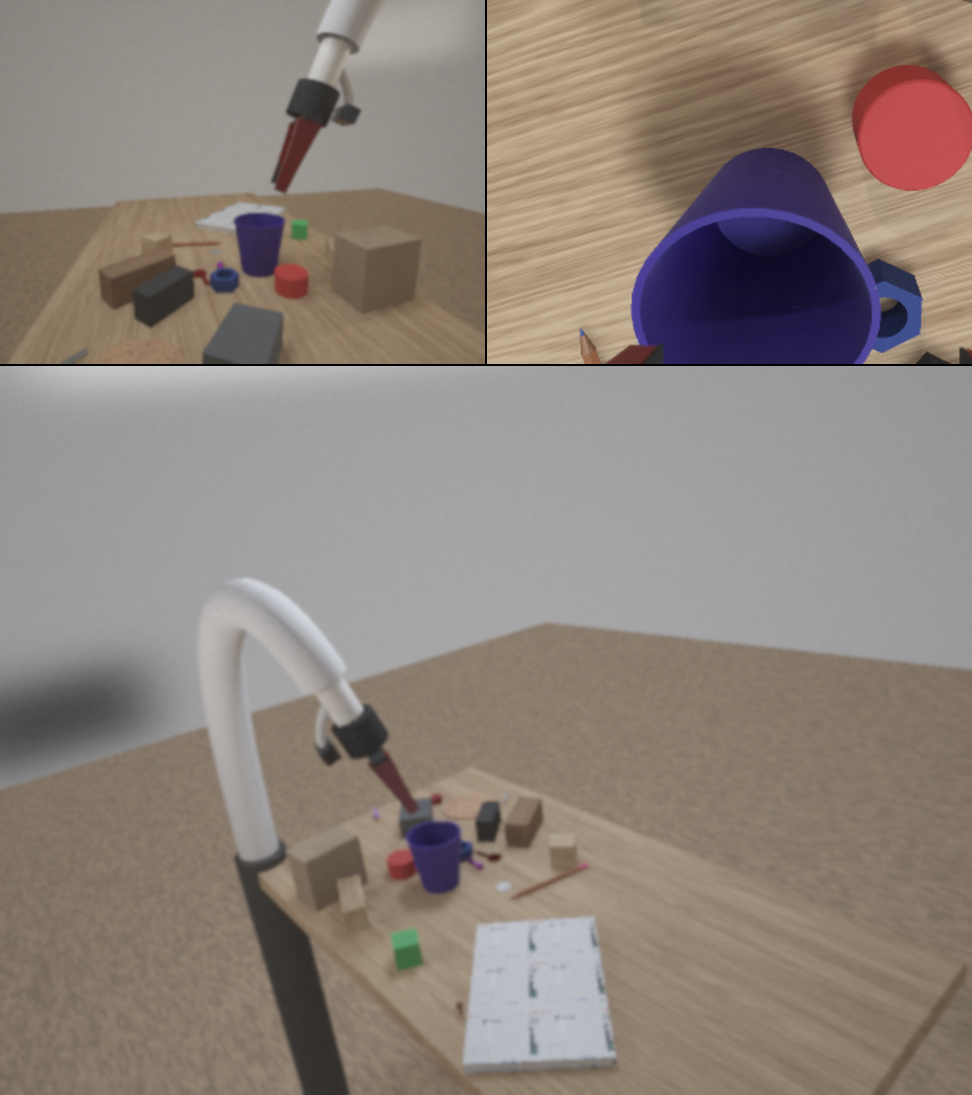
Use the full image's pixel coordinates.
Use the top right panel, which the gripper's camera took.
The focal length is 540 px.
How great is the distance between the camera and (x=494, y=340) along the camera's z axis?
322 mm

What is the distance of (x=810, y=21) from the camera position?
9.08 inches

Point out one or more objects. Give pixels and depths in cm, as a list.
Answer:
- nut (896, 317): 27.7 cm
- cylinder (912, 127): 21.4 cm
- cup (759, 289): 25.6 cm

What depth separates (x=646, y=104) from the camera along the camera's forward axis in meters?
0.255

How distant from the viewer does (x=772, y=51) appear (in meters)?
0.238
